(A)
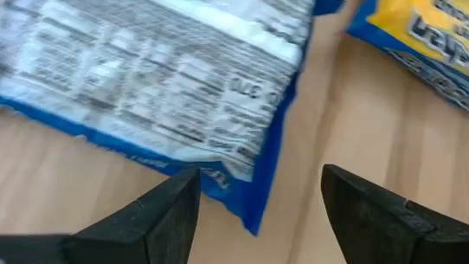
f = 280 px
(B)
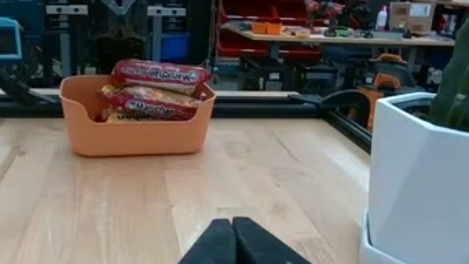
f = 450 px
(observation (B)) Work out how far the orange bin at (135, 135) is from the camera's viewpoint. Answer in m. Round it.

About 0.56m

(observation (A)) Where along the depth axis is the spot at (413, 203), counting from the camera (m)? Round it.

About 0.07m

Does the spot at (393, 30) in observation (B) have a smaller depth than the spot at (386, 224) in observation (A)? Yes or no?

No

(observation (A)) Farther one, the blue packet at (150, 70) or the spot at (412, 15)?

The spot at (412, 15)

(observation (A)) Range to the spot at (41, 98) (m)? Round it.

About 0.10m

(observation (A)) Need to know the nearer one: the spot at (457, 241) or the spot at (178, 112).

The spot at (457, 241)

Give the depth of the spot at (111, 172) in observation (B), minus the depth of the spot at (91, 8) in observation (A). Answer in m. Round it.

0.43m

